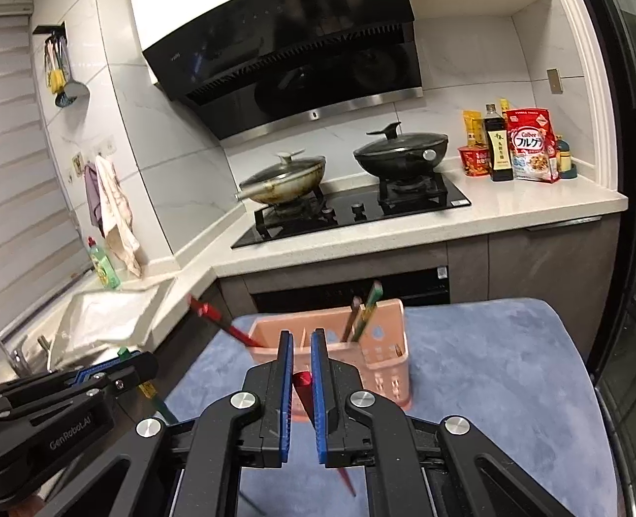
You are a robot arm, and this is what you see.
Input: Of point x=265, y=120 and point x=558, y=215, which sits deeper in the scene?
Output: Point x=265, y=120
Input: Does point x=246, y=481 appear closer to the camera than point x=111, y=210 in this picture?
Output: Yes
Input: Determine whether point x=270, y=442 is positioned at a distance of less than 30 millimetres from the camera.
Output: No
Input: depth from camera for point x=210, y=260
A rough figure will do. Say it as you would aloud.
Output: Nine hundred thirty-nine millimetres
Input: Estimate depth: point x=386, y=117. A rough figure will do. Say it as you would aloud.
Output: One thousand one hundred forty-seven millimetres
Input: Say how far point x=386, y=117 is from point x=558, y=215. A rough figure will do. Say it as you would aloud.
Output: Seven hundred eighty-six millimetres
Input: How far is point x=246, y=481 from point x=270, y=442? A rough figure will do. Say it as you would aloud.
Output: Three hundred fifty-two millimetres
